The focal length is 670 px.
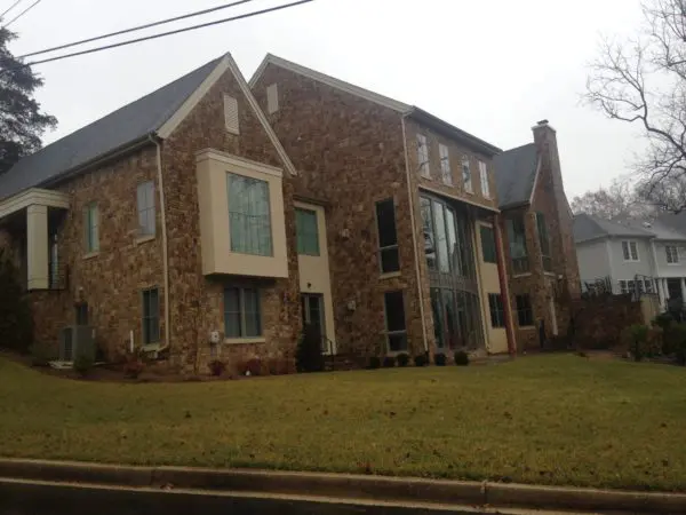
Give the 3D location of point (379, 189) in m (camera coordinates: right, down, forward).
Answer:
(1.29, -2.43, 24.05)

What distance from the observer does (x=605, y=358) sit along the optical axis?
71.5 feet

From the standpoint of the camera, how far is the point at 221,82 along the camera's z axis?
2012cm

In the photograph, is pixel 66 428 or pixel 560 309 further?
pixel 560 309

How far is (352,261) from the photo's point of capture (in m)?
24.4

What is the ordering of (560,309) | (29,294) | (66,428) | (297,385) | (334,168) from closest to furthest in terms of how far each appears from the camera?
(66,428) → (297,385) → (29,294) → (334,168) → (560,309)

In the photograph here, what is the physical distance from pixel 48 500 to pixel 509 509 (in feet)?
14.5

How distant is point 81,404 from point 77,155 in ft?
41.6

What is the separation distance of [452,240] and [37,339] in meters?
14.9

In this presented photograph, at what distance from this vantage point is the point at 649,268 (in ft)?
162

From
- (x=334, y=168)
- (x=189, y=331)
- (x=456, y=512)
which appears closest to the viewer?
(x=456, y=512)

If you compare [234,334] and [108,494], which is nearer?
[108,494]

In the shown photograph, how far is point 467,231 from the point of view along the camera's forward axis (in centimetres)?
2798

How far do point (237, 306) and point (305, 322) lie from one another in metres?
4.52

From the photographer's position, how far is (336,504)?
20.2 feet

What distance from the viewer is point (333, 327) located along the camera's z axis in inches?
960

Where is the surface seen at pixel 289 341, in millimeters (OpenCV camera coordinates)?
(-1615, 2552, 20406)

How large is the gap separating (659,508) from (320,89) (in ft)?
74.3

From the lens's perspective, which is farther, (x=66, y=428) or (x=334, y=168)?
(x=334, y=168)

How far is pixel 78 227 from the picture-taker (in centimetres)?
2025

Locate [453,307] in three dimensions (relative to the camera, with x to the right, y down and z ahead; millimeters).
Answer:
(4082, 1840, 24859)

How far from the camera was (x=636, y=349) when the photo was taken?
2117 cm

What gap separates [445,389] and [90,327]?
35.0 ft
